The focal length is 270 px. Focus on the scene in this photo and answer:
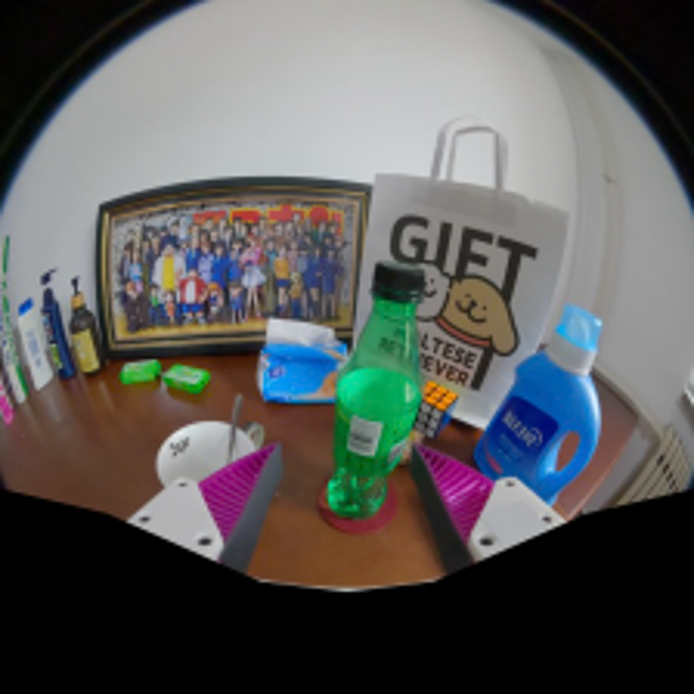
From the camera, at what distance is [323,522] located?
24.2 cm

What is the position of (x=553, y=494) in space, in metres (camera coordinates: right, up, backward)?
(0.246, -0.177, -0.210)

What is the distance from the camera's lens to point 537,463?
22.5cm

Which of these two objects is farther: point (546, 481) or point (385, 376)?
point (546, 481)

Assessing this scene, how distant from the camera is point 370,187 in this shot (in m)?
0.483

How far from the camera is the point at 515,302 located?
0.981 feet

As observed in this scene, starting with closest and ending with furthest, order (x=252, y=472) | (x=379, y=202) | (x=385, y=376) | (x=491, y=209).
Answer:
(x=252, y=472)
(x=385, y=376)
(x=491, y=209)
(x=379, y=202)

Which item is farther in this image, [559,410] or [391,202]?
[391,202]

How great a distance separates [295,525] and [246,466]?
173 millimetres

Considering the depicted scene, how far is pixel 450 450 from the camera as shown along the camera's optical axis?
0.347 m

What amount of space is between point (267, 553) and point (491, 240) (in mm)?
443

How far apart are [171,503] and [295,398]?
329 millimetres

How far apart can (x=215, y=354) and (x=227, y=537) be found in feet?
1.661

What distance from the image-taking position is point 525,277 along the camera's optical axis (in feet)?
0.919

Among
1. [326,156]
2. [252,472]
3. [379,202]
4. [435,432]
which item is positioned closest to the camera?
[252,472]

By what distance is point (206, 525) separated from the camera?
0.221 feet

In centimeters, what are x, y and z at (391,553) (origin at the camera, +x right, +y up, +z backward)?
(4.5, -21.0, -21.1)

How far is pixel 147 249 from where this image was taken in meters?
0.406

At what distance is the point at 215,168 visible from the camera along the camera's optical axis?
16.79 inches

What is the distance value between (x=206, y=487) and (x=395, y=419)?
120mm

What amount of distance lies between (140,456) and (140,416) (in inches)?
3.48

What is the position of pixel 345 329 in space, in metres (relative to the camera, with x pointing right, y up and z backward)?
(-0.004, 0.035, -0.589)

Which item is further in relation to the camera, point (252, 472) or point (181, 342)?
point (181, 342)
